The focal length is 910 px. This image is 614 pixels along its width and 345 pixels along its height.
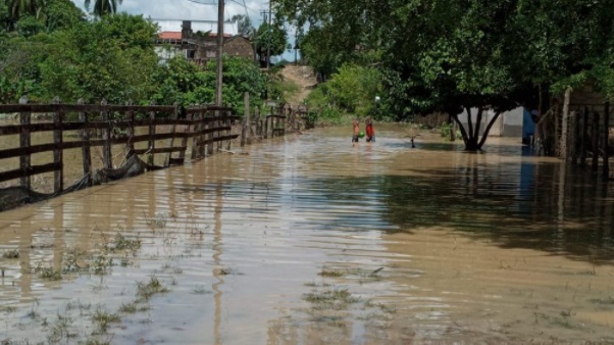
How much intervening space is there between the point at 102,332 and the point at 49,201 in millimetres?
8373

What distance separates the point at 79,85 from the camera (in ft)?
149

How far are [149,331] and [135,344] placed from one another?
347 millimetres

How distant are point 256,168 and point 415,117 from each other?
166 ft

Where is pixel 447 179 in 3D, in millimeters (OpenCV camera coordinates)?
(3269, 155, 21219)

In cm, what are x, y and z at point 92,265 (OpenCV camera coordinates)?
(-205, 89, 870)

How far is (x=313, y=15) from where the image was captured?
16.6 m

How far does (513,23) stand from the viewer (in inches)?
589

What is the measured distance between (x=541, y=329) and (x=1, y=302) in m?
4.14

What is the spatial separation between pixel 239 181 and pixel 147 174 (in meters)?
2.51

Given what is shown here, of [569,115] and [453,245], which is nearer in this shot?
[453,245]

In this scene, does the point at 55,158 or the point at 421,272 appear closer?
the point at 421,272

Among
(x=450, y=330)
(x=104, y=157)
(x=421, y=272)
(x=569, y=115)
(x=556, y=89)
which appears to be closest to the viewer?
(x=450, y=330)

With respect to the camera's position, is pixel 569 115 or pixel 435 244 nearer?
pixel 435 244

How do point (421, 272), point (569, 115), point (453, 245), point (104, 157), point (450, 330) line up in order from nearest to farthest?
1. point (450, 330)
2. point (421, 272)
3. point (453, 245)
4. point (104, 157)
5. point (569, 115)

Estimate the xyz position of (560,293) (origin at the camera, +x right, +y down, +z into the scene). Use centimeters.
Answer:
(223, 106, 799)

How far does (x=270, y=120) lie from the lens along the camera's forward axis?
45.4m

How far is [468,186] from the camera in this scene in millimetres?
19281

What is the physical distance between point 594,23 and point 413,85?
2407cm

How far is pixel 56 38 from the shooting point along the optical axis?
2496 inches

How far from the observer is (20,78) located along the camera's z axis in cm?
6756

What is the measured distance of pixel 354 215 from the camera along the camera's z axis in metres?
13.3

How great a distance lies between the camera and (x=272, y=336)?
248 inches
